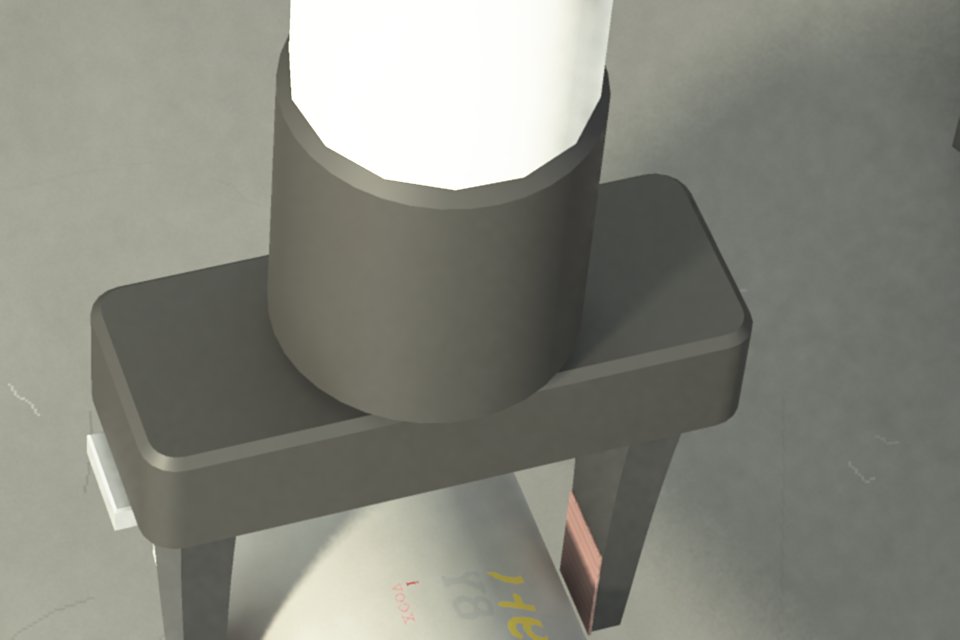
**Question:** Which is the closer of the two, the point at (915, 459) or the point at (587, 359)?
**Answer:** The point at (587, 359) is the nearer one.

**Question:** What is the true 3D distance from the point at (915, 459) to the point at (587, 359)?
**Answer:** Roughly 10.1 inches.

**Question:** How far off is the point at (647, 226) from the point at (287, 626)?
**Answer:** approx 4.3 inches

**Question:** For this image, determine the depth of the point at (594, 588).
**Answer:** Estimated at 32.0 inches.

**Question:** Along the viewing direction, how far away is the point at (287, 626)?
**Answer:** Roughly 31.3 inches.

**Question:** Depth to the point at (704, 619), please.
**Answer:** Around 38.0 inches.

